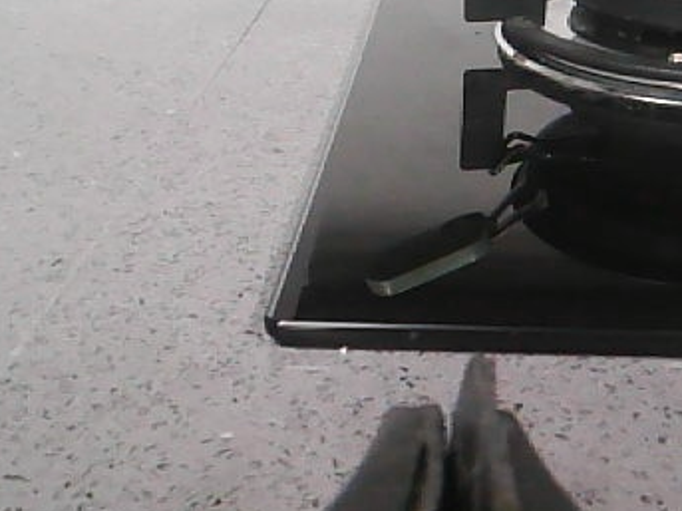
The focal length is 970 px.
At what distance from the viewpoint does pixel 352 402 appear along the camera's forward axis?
225 millimetres

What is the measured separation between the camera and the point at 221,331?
10.00 inches

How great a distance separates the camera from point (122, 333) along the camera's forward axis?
0.838 ft

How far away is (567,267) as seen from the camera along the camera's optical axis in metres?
0.27

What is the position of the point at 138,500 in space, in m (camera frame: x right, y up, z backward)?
(-0.040, -0.049, -0.203)

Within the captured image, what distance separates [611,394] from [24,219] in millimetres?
188

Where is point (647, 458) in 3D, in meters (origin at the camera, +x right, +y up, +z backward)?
(0.065, -0.043, -0.202)

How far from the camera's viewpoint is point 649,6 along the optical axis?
14.96 inches

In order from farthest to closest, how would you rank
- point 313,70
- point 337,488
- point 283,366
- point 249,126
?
point 313,70 → point 249,126 → point 283,366 → point 337,488

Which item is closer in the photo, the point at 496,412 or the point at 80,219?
the point at 496,412

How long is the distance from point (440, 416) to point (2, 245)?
0.21 meters

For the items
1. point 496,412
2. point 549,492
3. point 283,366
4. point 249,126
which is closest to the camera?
point 549,492

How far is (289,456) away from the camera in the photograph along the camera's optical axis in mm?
211

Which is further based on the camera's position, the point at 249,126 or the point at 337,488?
the point at 249,126

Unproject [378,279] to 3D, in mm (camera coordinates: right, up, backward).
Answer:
(10, -7, -267)

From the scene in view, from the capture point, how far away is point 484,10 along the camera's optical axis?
16.45 inches

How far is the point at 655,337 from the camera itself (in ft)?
0.78

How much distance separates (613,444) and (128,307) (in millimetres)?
132

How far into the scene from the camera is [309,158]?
13.73 inches

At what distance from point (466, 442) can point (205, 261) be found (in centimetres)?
17.9

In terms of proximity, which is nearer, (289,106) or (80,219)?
(80,219)

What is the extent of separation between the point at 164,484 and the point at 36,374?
0.05 metres

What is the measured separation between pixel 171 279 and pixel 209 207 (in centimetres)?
4.5
